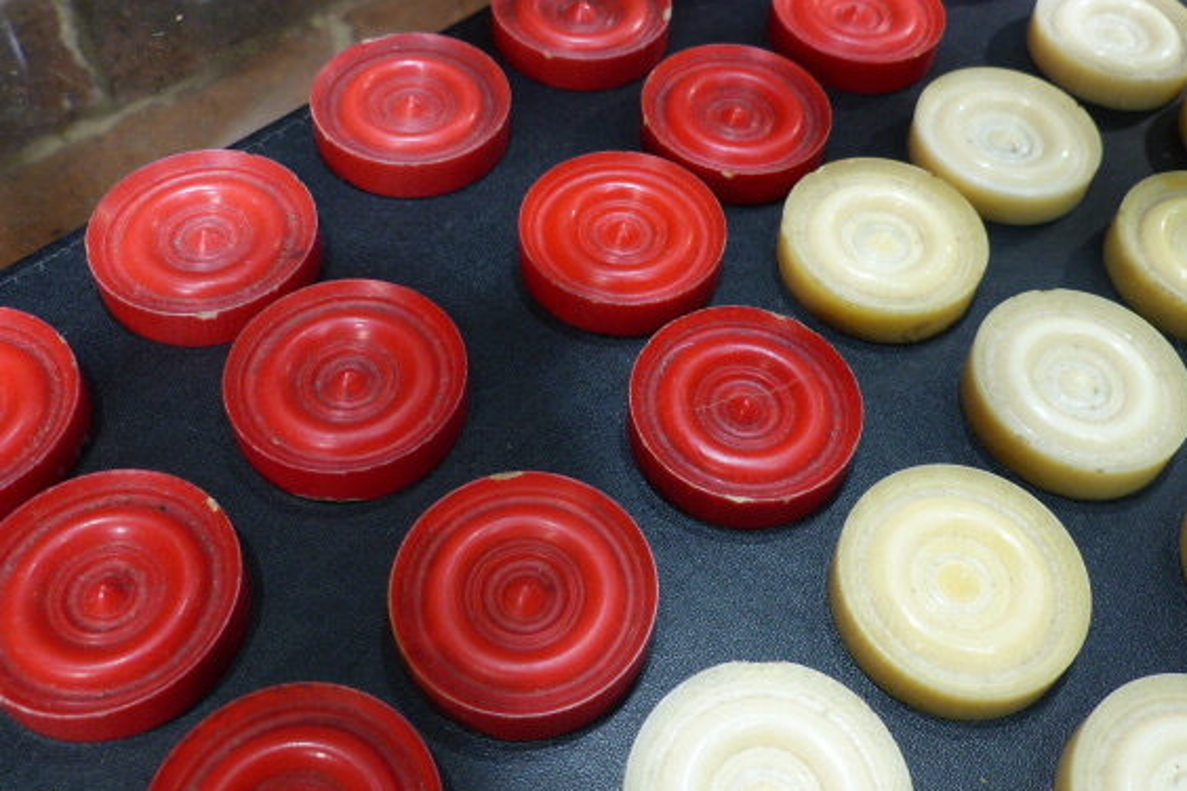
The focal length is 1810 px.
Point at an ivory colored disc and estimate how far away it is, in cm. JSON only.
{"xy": [958, 592], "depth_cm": 21.5}
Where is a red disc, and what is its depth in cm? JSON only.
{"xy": [525, 604], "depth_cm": 21.0}
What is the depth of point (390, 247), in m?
0.245
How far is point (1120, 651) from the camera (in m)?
0.220
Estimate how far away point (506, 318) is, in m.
0.240
